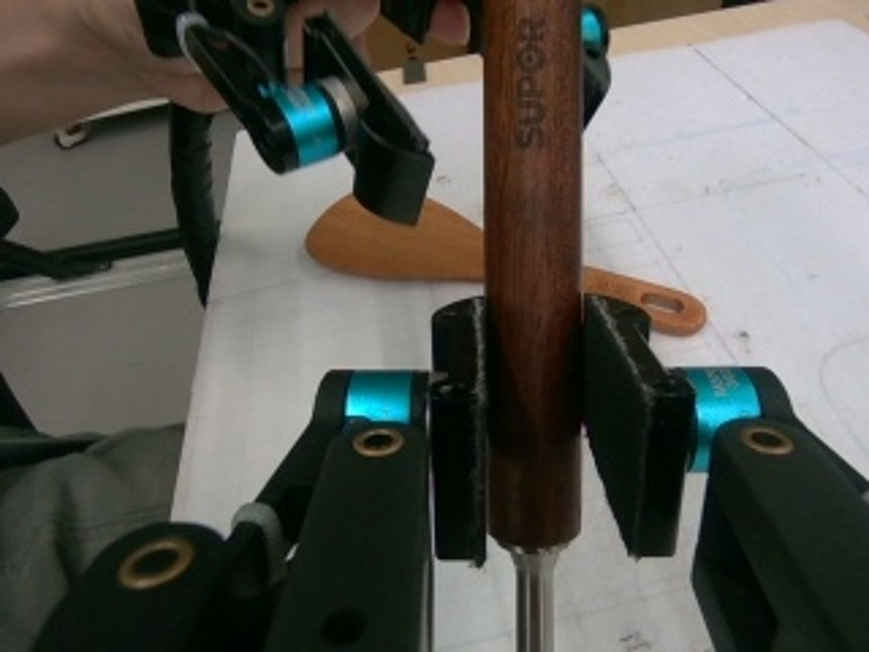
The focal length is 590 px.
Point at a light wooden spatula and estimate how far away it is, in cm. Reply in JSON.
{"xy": [362, 245], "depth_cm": 33.5}
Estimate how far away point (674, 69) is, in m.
0.454
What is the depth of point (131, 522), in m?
0.298
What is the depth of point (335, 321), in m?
0.304
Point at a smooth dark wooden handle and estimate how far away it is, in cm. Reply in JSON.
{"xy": [533, 47], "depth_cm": 9.0}
